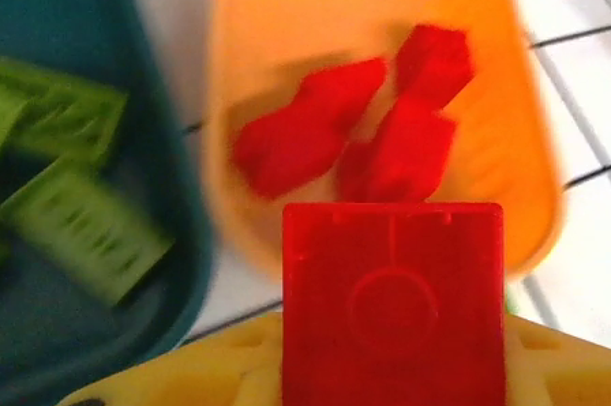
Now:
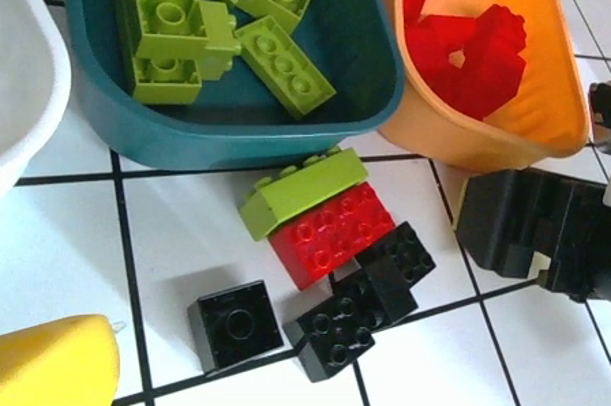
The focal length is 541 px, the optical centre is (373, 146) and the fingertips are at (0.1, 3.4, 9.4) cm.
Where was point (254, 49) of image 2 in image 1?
[41, 220]
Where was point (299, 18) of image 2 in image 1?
[102, 149]
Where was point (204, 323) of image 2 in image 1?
out of view
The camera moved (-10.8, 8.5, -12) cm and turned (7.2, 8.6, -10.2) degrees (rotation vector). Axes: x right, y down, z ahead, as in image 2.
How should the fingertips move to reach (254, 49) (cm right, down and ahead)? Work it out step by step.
Same point in image 1: (41, 220)
Lens distortion: small
Without the rotation = (41, 220) rotated by (-7.2, -8.6, 10.2) degrees = (-107, 227)
Shift in x = -107 - 254 = -361 px
Pixels from centre = -107 - 373 = -480 px
Depth = (focal length * move right - pixels from centre * move ahead) / shift = (541 * (-10.8) - (-480) * (-12)) / (-361) = (-5842.8 - 5760) / (-361) = -11602.8 / (-361) = 32.1 cm
Right of the camera = (x - centre x) * depth / focal length = (254 - 373) * 32.1 / 541 = -7.1 cm
Down from the camera = (y - centre y) * depth / focal length = (49 - 146) * 32.1 / 541 = -5.8 cm
From the fingertips = (right, down, depth) - fingertips = (-7.1, -5.8, 32.1) - (0.1, 3.4, 9.4) = (-7.2, -9.2, 22.7) cm
Between the fingers? no
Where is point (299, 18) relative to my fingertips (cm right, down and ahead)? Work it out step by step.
Same point in image 1: (102, 149)
Lens distortion: small
Without the rotation = (102, 149) rotated by (-7.2, -8.6, 10.2) degrees = (-12, 160)
Shift in x = -12 - 299 = -311 px
Pixels from centre = -12 - 373 = -385 px
Depth = (focal length * move right - pixels from centre * move ahead) / shift = (541 * (-10.8) - (-385) * (-12)) / (-311) = (-5842.8 - 4620) / (-311) = -10462.8 / (-311) = 33.6 cm
Right of the camera = (x - centre x) * depth / focal length = (299 - 373) * 33.6 / 541 = -4.6 cm
Down from the camera = (y - centre y) * depth / focal length = (18 - 146) * 33.6 / 541 = -7.9 cm
From the fingertips = (right, down, depth) - fingertips = (-4.6, -7.9, 33.6) - (0.1, 3.4, 9.4) = (-4.7, -11.3, 24.2) cm
Between the fingers? no
